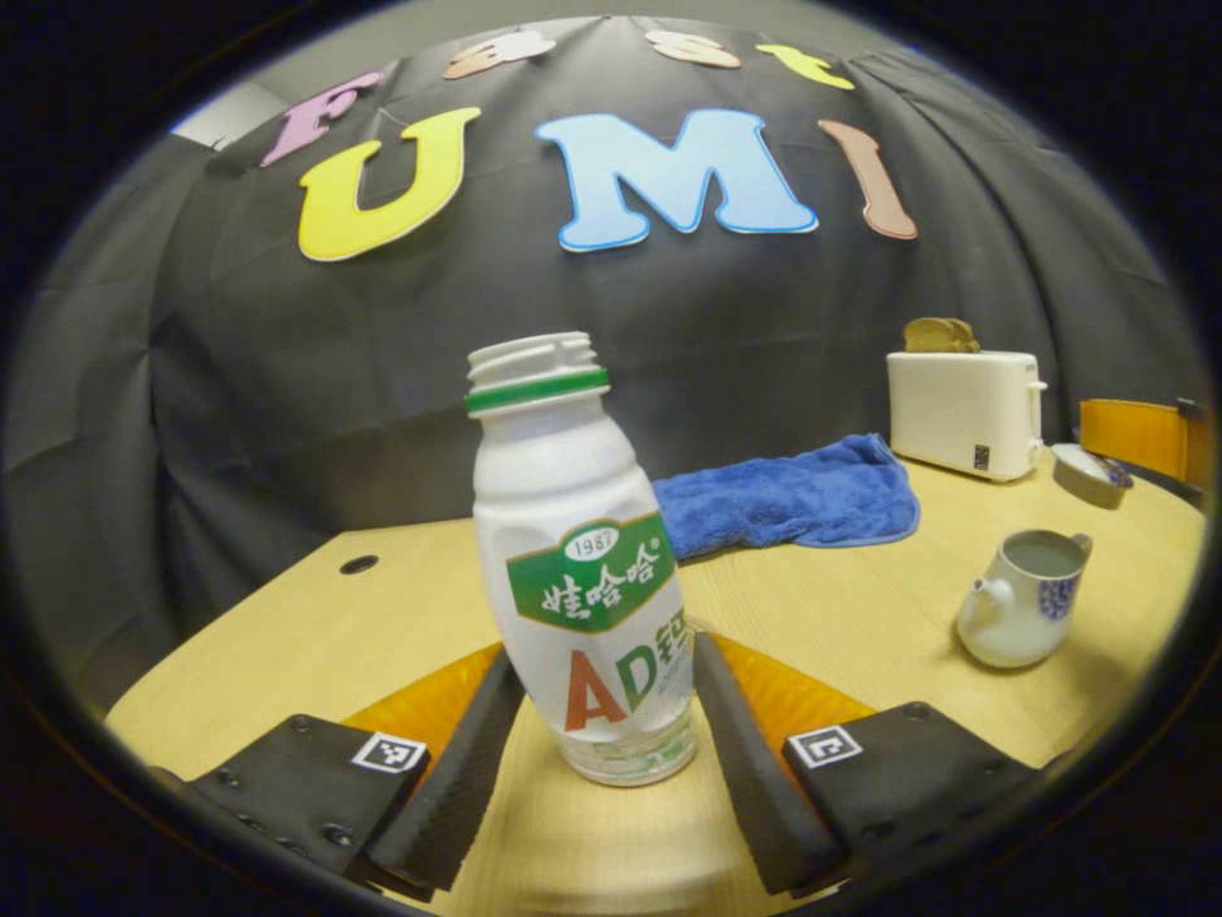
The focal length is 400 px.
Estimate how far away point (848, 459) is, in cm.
42.6
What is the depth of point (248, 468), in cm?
53.9
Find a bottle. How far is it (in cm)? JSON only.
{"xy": [582, 587], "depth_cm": 9.2}
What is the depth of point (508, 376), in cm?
9.2
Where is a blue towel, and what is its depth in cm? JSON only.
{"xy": [826, 498], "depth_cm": 37.9}
